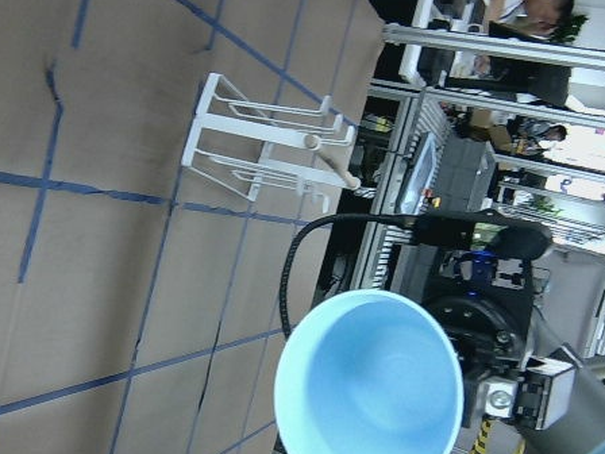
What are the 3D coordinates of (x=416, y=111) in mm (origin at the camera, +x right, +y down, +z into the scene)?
(361, -366, 2008)

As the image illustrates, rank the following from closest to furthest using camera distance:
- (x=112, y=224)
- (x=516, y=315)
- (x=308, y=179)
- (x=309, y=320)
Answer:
1. (x=309, y=320)
2. (x=516, y=315)
3. (x=112, y=224)
4. (x=308, y=179)

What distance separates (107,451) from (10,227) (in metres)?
0.396

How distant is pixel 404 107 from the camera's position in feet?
6.618

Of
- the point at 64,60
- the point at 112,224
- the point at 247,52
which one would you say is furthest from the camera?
the point at 247,52

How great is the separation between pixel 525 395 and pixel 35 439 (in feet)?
1.923

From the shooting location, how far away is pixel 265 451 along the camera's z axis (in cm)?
145.6

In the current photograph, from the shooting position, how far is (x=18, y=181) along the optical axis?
0.579 metres

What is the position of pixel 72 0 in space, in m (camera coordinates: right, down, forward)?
(-0.218, -0.214, 0.587)

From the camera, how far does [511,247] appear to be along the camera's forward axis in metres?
0.394

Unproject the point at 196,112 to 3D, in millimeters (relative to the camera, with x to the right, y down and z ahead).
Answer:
(-141, -152, 830)

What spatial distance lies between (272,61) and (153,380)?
20.57 inches

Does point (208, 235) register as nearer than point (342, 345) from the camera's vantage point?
No

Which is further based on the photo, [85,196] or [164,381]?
[164,381]

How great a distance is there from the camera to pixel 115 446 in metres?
0.849

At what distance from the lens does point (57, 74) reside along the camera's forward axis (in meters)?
0.592

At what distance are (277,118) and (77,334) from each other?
507mm

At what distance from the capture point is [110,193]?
70.7 centimetres

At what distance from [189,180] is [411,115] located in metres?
1.285

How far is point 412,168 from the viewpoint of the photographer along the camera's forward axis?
6.511 ft

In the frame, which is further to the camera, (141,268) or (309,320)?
(141,268)

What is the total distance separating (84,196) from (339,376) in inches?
18.17

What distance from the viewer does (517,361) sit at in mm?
360
